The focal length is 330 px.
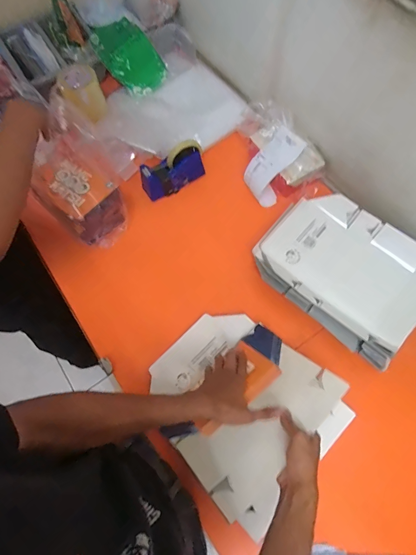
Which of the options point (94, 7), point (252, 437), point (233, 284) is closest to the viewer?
point (252, 437)

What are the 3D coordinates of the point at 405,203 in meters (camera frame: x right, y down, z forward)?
(0.444, -0.166, 0.743)

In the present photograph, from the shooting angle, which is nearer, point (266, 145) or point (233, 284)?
point (266, 145)

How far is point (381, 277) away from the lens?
29.08 inches

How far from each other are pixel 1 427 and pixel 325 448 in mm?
556

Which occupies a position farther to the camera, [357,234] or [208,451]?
[357,234]

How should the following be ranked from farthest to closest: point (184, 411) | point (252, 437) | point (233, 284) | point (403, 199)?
1. point (233, 284)
2. point (403, 199)
3. point (252, 437)
4. point (184, 411)

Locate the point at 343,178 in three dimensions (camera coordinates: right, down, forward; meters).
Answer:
(0.342, -0.249, 0.835)

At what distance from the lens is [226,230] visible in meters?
0.92

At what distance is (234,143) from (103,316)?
59.3 centimetres

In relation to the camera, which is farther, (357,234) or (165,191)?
(165,191)

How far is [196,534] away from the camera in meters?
0.51

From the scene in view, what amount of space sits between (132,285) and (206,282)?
21.5cm

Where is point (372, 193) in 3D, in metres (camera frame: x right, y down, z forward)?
(0.397, -0.201, 0.800)

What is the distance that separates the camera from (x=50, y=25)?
3.368ft

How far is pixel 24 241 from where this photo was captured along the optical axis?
630 millimetres

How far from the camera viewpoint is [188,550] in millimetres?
485

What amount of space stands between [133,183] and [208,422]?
0.64m

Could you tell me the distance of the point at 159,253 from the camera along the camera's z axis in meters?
0.89

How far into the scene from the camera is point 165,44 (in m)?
1.05

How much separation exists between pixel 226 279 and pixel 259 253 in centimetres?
25.0

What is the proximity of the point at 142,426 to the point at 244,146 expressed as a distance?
2.378 ft

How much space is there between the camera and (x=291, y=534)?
428 millimetres
